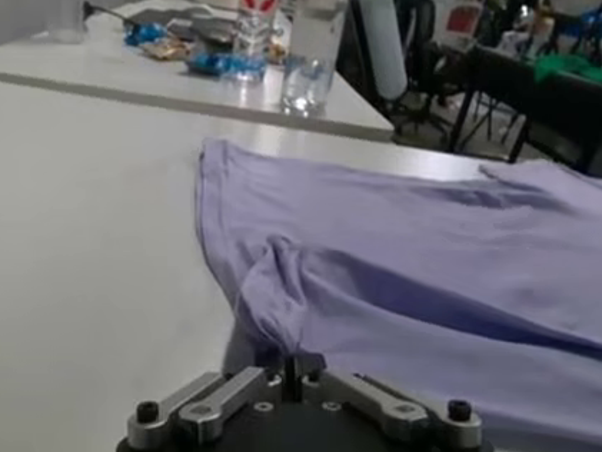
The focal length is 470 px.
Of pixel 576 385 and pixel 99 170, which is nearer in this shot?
pixel 576 385

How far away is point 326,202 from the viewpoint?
1.307 ft

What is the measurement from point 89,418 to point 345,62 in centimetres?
280.1

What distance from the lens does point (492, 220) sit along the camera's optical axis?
43.6 centimetres

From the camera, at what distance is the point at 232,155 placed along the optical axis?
0.439m

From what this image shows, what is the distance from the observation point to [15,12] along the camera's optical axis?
2170 mm

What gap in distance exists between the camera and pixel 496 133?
4.270 m

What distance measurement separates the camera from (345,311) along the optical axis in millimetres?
279

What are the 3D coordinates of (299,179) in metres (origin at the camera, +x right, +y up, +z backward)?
(-0.002, 0.041, -0.429)

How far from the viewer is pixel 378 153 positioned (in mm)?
557

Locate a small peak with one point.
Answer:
(280, 298)

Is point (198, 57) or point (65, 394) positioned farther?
point (198, 57)

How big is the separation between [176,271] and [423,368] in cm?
15.2

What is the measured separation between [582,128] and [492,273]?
2.218 meters

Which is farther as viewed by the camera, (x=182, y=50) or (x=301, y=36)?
(x=182, y=50)

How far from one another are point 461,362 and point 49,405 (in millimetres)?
213

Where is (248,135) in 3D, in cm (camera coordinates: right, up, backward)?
(-6.0, 10.0, -52.5)

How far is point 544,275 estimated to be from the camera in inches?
14.10
